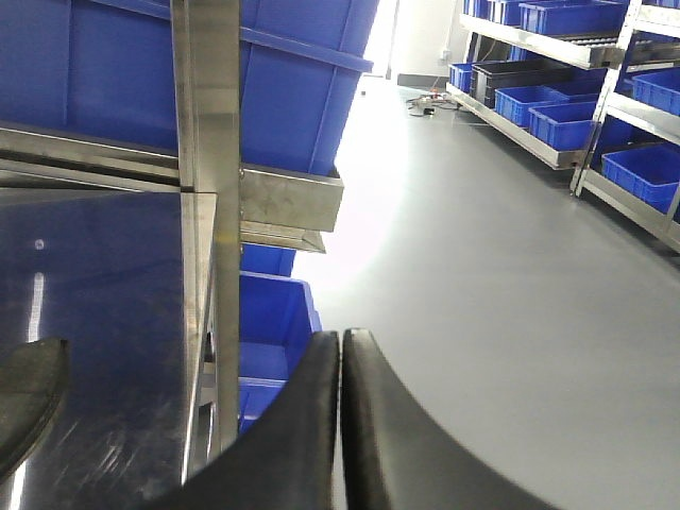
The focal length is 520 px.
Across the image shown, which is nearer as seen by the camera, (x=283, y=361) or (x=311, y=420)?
(x=311, y=420)

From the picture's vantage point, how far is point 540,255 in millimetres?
2544

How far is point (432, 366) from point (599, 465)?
0.550 m

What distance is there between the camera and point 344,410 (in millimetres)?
97

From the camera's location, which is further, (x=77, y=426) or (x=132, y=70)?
(x=132, y=70)

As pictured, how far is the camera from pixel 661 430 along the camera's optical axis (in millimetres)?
1648

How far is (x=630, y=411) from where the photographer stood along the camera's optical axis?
170.7cm

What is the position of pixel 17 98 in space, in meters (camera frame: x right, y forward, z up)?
(-0.367, 0.605, 0.161)

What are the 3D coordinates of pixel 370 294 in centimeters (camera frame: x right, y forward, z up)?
(12.4, 212.0, -22.5)

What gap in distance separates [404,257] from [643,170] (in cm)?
158.1

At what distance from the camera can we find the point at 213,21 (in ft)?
1.675

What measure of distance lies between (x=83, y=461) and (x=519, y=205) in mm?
3009

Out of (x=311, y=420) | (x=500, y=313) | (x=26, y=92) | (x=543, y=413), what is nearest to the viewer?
(x=311, y=420)

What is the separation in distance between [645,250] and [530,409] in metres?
1.445

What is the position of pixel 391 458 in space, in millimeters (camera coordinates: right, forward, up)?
(7, 71, -29)

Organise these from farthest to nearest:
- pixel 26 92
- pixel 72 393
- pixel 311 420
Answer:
pixel 26 92, pixel 72 393, pixel 311 420

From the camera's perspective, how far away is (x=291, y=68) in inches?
25.15

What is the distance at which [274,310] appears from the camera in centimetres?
123.7

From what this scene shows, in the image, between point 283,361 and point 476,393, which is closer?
point 283,361

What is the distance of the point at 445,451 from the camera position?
7.2 cm

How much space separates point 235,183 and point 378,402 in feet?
1.724

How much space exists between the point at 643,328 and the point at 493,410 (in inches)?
34.27

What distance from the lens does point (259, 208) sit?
66.5cm
